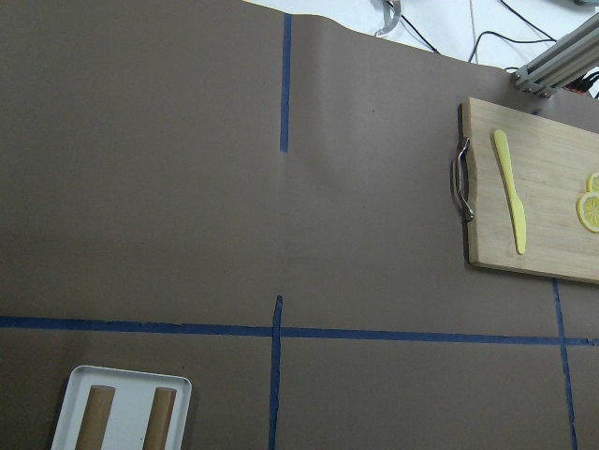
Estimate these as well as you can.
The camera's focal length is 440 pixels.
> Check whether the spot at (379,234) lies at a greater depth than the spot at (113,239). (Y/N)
Y.
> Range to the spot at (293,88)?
53.7 cm.
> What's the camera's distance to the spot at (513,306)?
56.9 cm.
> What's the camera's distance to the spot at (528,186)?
60.8 cm.
